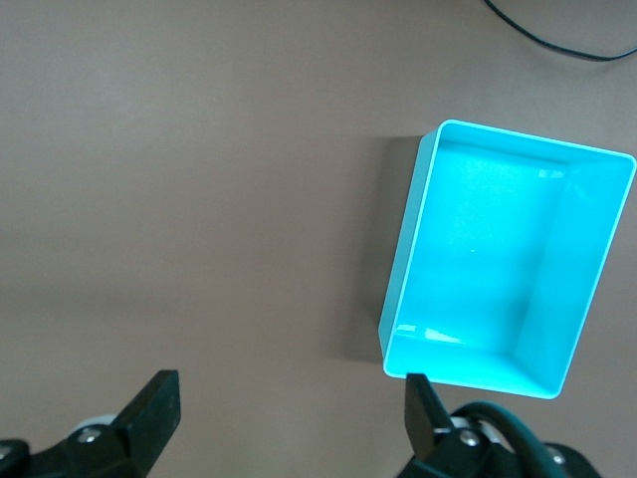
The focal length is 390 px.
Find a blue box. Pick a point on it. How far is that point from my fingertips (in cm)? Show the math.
Where the fingertips would meet: pixel (295, 380), depth ≈ 16.4 cm
Blue box: pixel (512, 218), depth ≈ 55.4 cm
Ahead = object depth - fingertip depth = 55.4 - 16.4 = 39.0 cm
Right of the fingertips ≈ 28.7 cm
Down from the fingertips ≈ -9.2 cm
Total distance = sqrt(ahead^2 + right^2 + down^2) = sqrt(39.0^2 + 28.7^2 + (-9.2)^2) = 49.3 cm
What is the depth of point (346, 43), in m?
0.504
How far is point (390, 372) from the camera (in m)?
0.485
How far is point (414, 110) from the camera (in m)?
0.523
